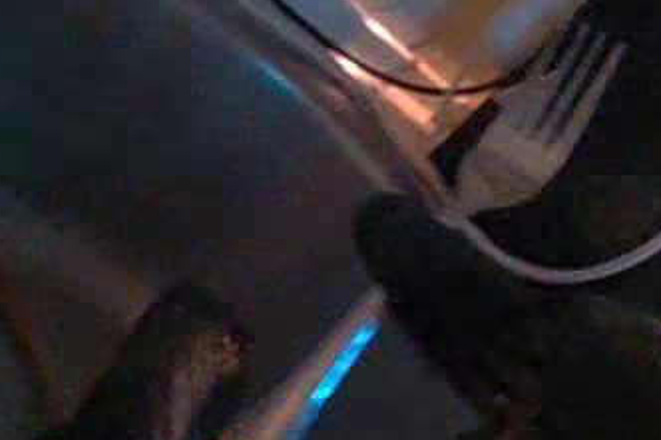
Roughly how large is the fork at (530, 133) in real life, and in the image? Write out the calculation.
True span ≈ 13.2 cm
Edges: (483, 209), (595, 30)
Apparent span = √((595 - 483)² + (209 - 30)²) = 211 px
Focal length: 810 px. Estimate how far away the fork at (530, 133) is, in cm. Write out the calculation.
Depth = focal length × true span / apparent span = 810 × 13.2 / 211 = 50.7 cm
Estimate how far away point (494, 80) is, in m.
0.55
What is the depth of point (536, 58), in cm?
52.8
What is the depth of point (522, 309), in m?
0.15
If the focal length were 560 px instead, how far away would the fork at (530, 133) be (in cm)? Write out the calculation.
Depth = focal length × true span / apparent span = 560 × 13.2 / 211 = 35.0 cm
